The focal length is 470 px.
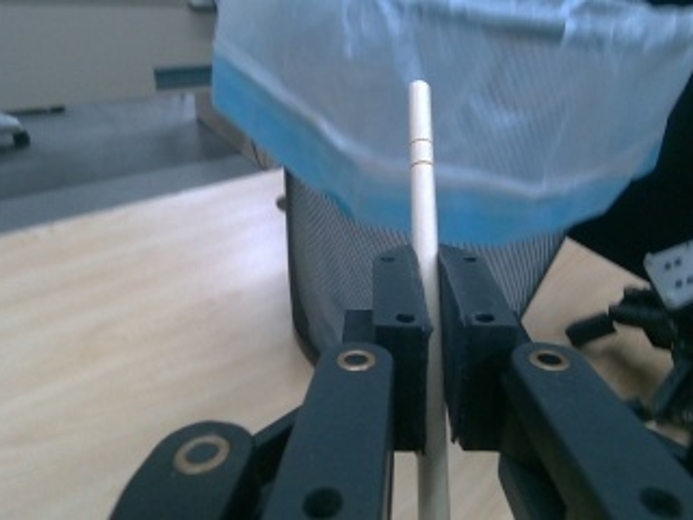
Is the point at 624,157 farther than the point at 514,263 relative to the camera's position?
No

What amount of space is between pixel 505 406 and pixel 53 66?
1.56 metres

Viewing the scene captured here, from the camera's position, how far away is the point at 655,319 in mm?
365

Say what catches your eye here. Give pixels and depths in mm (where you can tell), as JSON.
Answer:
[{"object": "bin", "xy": [351, 269], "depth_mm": 295}, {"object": "stick", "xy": [421, 196]}]

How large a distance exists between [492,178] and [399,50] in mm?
73

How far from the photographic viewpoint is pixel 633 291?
1.316 ft

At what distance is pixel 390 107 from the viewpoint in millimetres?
200

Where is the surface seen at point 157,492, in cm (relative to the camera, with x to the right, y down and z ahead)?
(-2.0, 2.5, 5.2)

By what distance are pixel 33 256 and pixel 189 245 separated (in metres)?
0.13

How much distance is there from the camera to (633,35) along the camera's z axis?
0.601 ft

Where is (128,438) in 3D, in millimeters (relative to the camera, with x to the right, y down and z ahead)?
(-140, 116, 312)

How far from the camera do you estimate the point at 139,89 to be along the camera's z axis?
145.5cm

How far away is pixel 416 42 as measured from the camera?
182 mm

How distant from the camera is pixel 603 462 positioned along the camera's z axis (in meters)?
0.05

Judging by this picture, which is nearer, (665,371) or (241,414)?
(241,414)

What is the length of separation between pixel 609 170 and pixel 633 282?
360 mm

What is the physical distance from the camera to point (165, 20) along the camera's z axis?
1.39 metres

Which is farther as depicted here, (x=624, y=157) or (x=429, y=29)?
(x=624, y=157)
